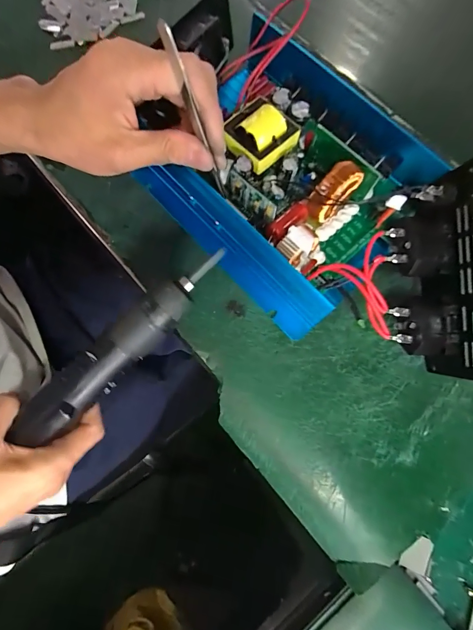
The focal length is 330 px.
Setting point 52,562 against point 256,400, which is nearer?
point 256,400

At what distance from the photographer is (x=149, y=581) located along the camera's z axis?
805 mm

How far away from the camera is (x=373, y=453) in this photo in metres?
0.239

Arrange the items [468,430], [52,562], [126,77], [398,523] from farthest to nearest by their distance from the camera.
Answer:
[52,562] → [468,430] → [398,523] → [126,77]

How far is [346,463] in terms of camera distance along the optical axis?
9.22 inches

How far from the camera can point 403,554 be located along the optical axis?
0.222 meters

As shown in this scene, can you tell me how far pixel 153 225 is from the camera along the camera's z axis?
0.283 m

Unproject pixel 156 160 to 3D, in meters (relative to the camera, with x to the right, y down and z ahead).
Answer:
(-0.055, -0.103, 0.224)

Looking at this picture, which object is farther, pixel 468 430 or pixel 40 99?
pixel 468 430

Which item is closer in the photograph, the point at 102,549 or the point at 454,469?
the point at 454,469

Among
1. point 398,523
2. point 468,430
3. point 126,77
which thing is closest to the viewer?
point 126,77

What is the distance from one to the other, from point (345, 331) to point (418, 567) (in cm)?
16.5

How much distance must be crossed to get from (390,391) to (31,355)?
13.39 inches

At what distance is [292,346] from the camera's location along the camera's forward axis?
0.862 ft

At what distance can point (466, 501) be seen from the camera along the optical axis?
23.6 cm

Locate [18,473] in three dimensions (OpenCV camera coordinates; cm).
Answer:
(-14.8, 10.8, 20.7)

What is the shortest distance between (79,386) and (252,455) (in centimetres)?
13.8

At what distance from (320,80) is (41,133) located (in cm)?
21.3

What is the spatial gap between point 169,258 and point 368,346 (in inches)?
6.90

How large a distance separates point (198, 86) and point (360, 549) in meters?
0.304

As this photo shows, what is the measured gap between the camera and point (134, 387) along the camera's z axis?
0.362 m

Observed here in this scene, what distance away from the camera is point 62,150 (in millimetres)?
217

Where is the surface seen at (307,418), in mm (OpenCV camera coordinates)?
(51, 77, 245)
